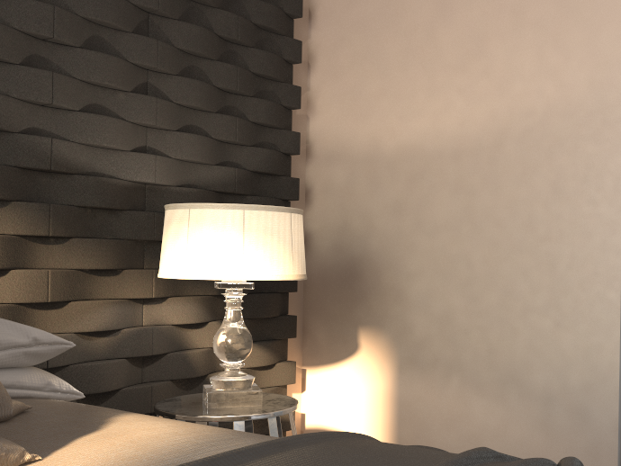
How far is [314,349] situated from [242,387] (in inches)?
42.9

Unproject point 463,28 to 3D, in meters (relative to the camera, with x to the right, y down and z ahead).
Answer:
(0.63, -0.84, 3.23)

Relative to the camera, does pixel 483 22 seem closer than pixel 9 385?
No

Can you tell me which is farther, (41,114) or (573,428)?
(573,428)

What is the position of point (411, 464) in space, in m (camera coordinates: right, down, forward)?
(0.15, 0.36, 1.21)

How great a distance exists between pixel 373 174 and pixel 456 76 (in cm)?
56

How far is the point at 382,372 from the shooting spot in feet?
11.2

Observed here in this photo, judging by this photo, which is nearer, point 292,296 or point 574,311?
point 574,311

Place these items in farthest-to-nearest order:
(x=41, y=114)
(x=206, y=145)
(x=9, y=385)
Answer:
1. (x=206, y=145)
2. (x=41, y=114)
3. (x=9, y=385)

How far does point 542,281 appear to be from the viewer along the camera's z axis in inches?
117

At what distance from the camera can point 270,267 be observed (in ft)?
8.01

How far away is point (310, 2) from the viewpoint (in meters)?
3.72

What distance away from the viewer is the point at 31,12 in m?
2.53

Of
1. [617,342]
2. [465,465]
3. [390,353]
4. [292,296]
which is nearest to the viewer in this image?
[465,465]

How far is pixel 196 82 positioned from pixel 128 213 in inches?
22.5

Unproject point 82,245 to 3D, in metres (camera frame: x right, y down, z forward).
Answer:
(-0.71, 0.04, 2.66)

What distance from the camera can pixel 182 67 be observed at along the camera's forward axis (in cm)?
302

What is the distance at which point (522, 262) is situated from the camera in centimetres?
302

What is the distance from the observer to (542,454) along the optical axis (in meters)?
2.94

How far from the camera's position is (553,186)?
2.96m

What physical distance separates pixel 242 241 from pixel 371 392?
1.30 metres

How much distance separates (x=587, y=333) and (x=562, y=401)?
28 centimetres
